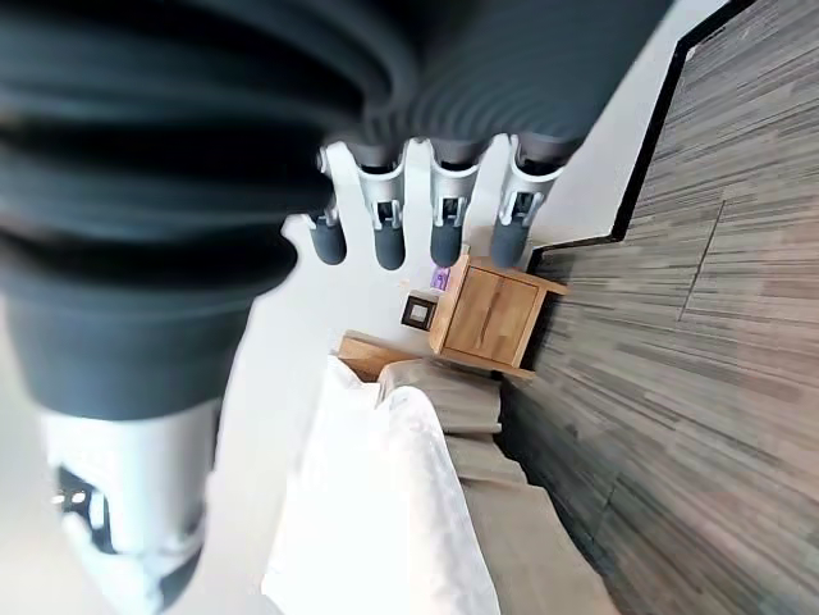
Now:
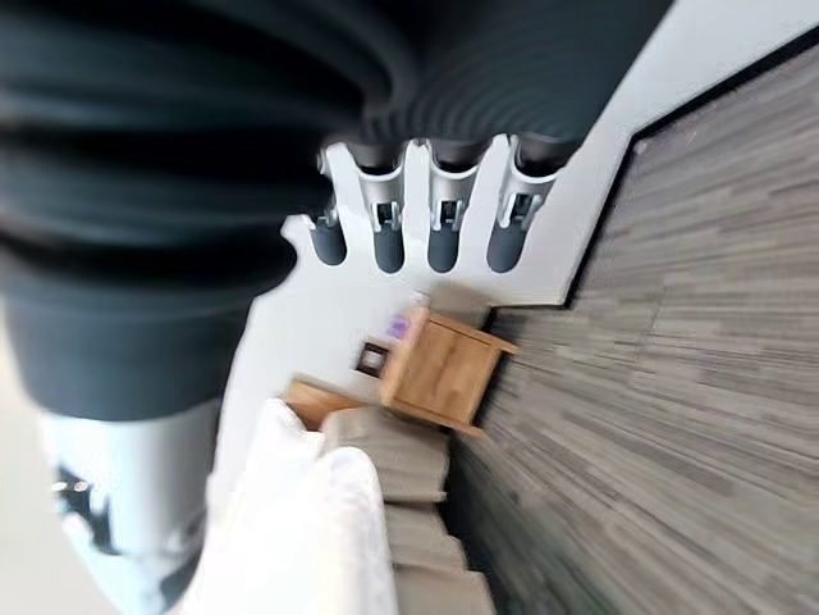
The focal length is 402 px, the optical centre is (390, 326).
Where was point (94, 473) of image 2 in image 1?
on the gripper
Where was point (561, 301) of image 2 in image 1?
[608, 233]
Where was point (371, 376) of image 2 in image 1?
[419, 328]
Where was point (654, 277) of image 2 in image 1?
[710, 193]
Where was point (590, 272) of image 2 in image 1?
[638, 198]
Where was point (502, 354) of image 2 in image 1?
[549, 295]
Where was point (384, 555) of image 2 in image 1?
[451, 470]
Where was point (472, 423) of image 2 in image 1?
[523, 366]
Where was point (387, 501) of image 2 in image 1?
[447, 432]
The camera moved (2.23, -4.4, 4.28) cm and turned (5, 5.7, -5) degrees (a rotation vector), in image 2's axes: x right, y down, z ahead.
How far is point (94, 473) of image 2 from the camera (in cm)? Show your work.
Same point in image 1: it moves with the camera, so can't triangulate
Depth ≈ 10.1 cm
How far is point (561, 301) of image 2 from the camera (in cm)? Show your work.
Same point in image 1: (608, 233)
Lens distortion: small
Without the rotation = (608, 233) rotated by (-5, -5.7, 5) degrees = (561, 289)
Shift in y = 289 - 301 = -12 px
Pixels from centre = 289 - 326 = -37 px
Depth = (focal length * move down - pixels from centre * move ahead) / shift = (402 * (-4.4) - (-37) * 4.28) / (-12) = (-1768.8 - (-158.36)) / (-12) = -1610.44 / (-12) = 134.2 cm
